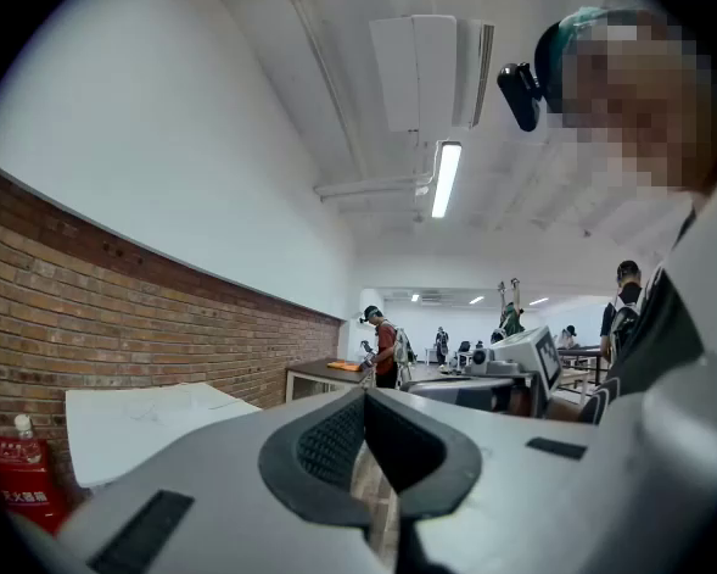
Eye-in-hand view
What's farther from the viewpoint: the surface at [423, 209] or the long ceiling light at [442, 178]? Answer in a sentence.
Given the surface at [423, 209] and the long ceiling light at [442, 178], the farther one from the lens is the surface at [423, 209].
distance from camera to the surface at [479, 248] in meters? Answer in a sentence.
The depth at the surface at [479, 248] is 3.26 m.
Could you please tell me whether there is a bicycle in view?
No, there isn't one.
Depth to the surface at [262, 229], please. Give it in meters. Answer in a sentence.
The surface at [262, 229] appears at a camera distance of 1.31 m.
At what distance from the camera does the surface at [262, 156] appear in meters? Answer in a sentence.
The photo places the surface at [262, 156] at a depth of 1.21 m.
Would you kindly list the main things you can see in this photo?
I can see a gripper with black jaws, several people, tables, a brick and white wall, ceiling lights, a white board-like surface and a red box.
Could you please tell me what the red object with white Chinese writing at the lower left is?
It is a fire extinguisher box.
